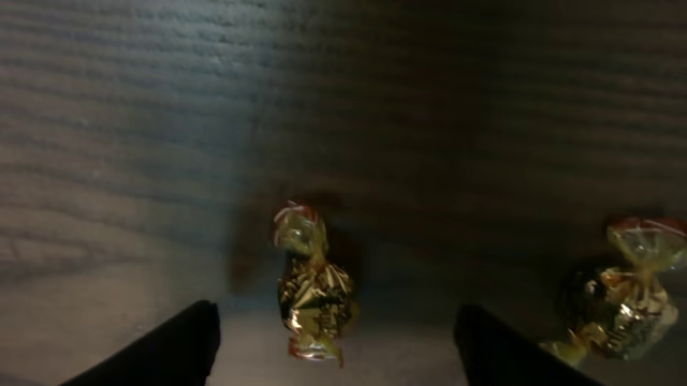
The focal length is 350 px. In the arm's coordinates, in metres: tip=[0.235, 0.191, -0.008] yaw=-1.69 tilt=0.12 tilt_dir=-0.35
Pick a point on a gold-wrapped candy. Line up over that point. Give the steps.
Gold-wrapped candy: at (313, 292)
Going straight down, the gripper lands at: (345, 300)
Offset right in the image ≈ -0.008 m
Offset up in the image ≈ 0.006 m
Image right, in the arm's axes = (cos(yaw), sin(yaw)) = (cos(-1.69), sin(-1.69)) = (-0.119, -0.993)
Image up, in the arm's axes = (-sin(yaw), cos(yaw)) = (0.993, -0.119)
Move = offset right * image right + offset up * image up = -0.008 * (-0.119, -0.993) + 0.006 * (0.993, -0.119) = (0.007, 0.007) m
Goal = tip + move = (0.235, 0.191) + (0.007, 0.007) = (0.242, 0.198) m
Distance to move = sqrt(0.007^2 + 0.007^2) = 0.010 m
Lined up to begin with (within 0.02 m)? 0.010 < 0.02, so yes
